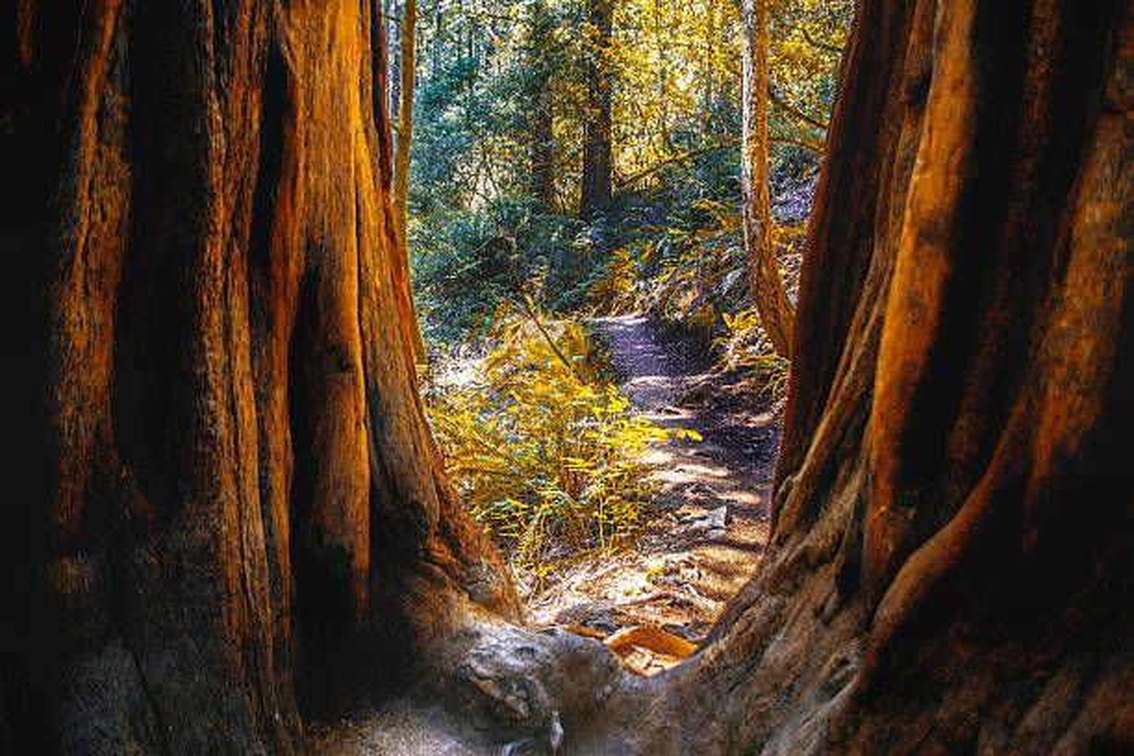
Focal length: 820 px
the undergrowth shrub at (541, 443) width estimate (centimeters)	110.0
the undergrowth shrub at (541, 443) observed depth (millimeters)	3515
